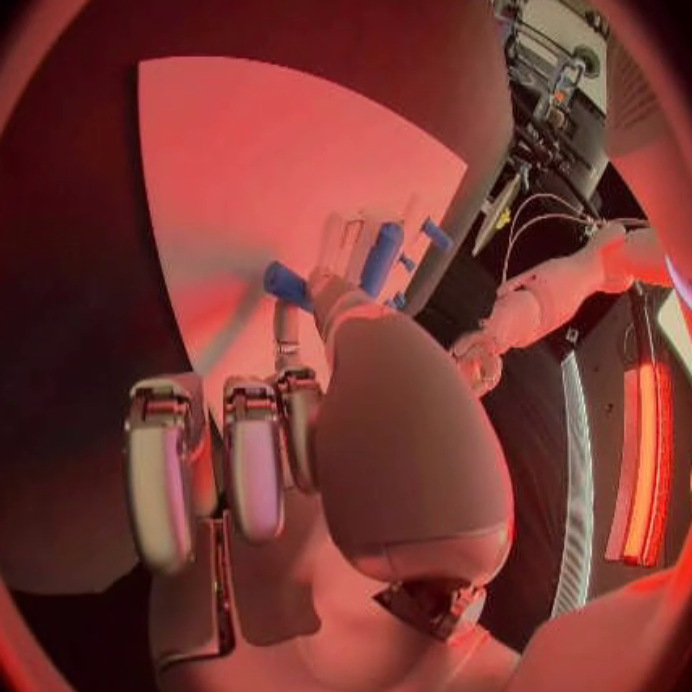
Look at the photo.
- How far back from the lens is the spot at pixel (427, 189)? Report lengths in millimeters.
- 223mm.
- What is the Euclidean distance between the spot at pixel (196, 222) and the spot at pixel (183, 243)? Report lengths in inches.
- 0.4in.
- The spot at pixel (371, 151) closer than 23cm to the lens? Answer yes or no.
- Yes.
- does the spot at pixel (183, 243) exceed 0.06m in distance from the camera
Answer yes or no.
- Yes.
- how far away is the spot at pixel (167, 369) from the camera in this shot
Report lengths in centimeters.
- 10.4cm.
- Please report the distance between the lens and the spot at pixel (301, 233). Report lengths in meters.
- 0.131m.
